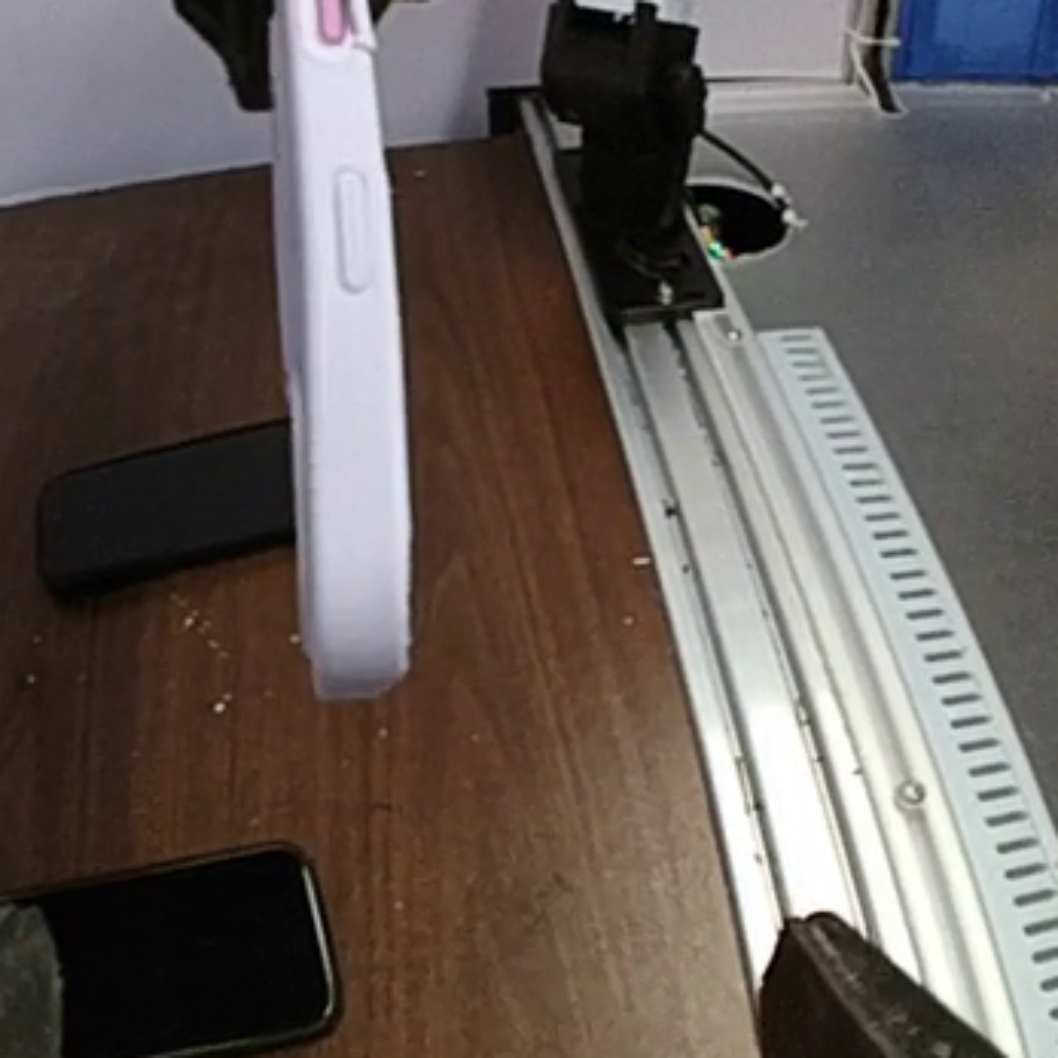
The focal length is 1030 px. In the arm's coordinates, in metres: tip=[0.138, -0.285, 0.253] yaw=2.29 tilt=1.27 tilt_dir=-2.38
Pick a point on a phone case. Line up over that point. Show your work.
Phone case: pixel (330, 169)
Where the gripper would land: below the picture
Gap right in the picture: about -0.007 m
Gap up in the picture: about 0.090 m
Picture right, in the arm's axes = (cos(yaw), sin(yaw)) = (cos(2.29), sin(2.29)) = (-0.659, 0.752)
Picture up, in the arm's axes = (-sin(yaw), cos(yaw)) = (-0.752, -0.659)
Move = gap right * picture right + gap up * picture up = -0.007 * (-0.659, 0.752) + 0.090 * (-0.752, -0.659) = (-0.063, -0.065) m
Target = tip + move = (0.138, -0.285) + (-0.063, -0.065) = (0.075, -0.350) m
Length of the move = sqrt((-0.063)^2 + (-0.065)^2) = 0.091 m
Lined up to begin with (within 0.02 m)? 0.091 >= 0.02, so no
